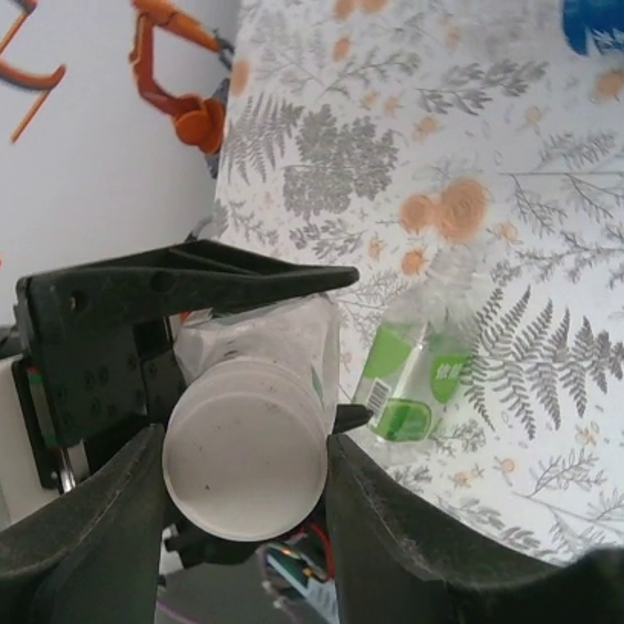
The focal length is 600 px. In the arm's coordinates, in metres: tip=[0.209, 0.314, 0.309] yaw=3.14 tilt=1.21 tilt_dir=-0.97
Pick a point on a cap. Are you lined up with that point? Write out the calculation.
Cap: at (245, 461)
Going straight down, the gripper lands at: (248, 441)
Gap right in the image ≈ 0.003 m
Gap up in the image ≈ -0.004 m
Image right, in the arm's axes = (cos(yaw), sin(yaw)) = (cos(3.14), sin(3.14)) = (-1.000, 0.002)
Image up, in the arm's axes = (-sin(yaw), cos(yaw)) = (-0.002, -1.000)
Move = gap right · image right + gap up · image up = 0.003 · (-1.000, 0.002) + (-0.004) · (-0.002, -1.000) = (-0.003, 0.004) m
New position = tip + move = (0.209, 0.314) + (-0.003, 0.004) = (0.206, 0.318) m
Length of the move = √((-0.003)² + 0.004²) = 0.005 m
Lined up (within 0.02 m)? 0.005 < 0.02, so yes
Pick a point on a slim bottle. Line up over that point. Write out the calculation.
Slim bottle: at (413, 375)
Going straight down, the gripper lands at: (248, 441)
Gap right in the image ≈ -0.165 m, after correcting for the viewing angle (in raw pixels, the point is right of the landing spot)
Gap up in the image ≈ 0.015 m
Image right, in the arm's axes = (cos(yaw), sin(yaw)) = (cos(3.14), sin(3.14)) = (-1.000, 0.002)
Image up, in the arm's axes = (-sin(yaw), cos(yaw)) = (-0.002, -1.000)
Move = gap right · image right + gap up · image up = -0.165 · (-1.000, 0.002) + 0.015 · (-0.002, -1.000) = (0.165, -0.015) m
New position = tip + move = (0.209, 0.314) + (0.165, -0.015) = (0.374, 0.299) m
Length of the move = √(0.165² + (-0.015)²) = 0.166 m
Lined up to begin with (within 0.02 m)? 0.166 ≥ 0.02, so no
